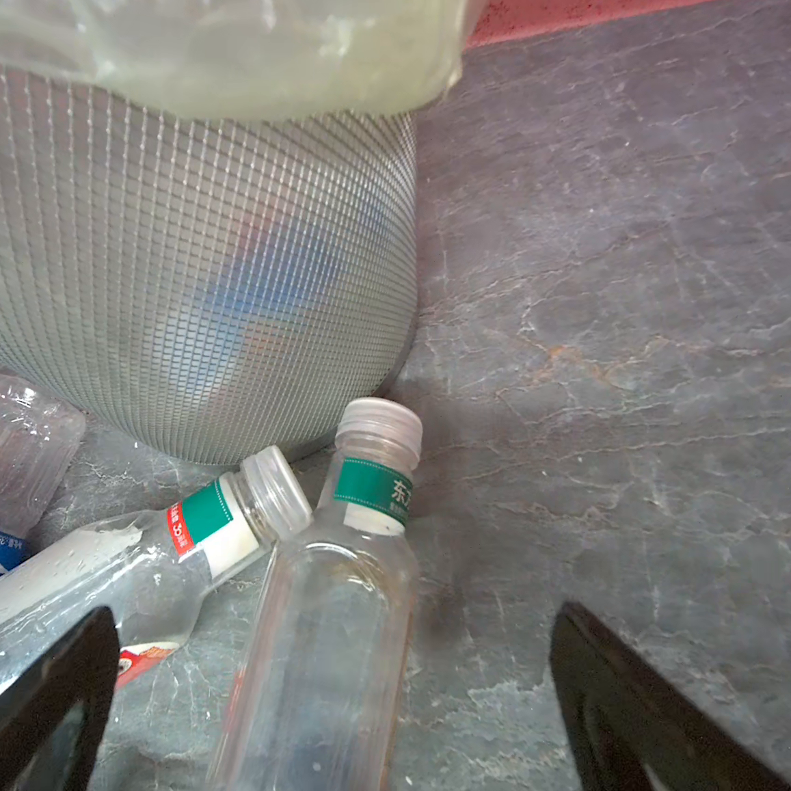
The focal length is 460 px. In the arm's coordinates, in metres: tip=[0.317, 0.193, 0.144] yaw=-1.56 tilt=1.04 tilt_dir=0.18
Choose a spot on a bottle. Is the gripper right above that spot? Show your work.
Bottle: pixel (311, 712)
Where the gripper would land: (407, 653)
Error right in the picture ≈ -0.028 m
Error up in the picture ≈ -0.018 m
Picture right, in the arm's axes = (cos(yaw), sin(yaw)) = (cos(-1.56), sin(-1.56)) = (0.011, -1.000)
Picture up, in the arm's axes = (-sin(yaw), cos(yaw)) = (1.000, 0.011)
Move = error right · picture right + error up · picture up = -0.028 · (0.011, -1.000) + (-0.018) · (1.000, 0.011) = (-0.018, 0.028) m
Target = tip + move = (0.317, 0.193) + (-0.018, 0.028) = (0.299, 0.221) m
Distance to move = √((-0.018)² + 0.028²) = 0.033 m
Lined up (within 0.02 m)? 0.033 ≥ 0.02, so no
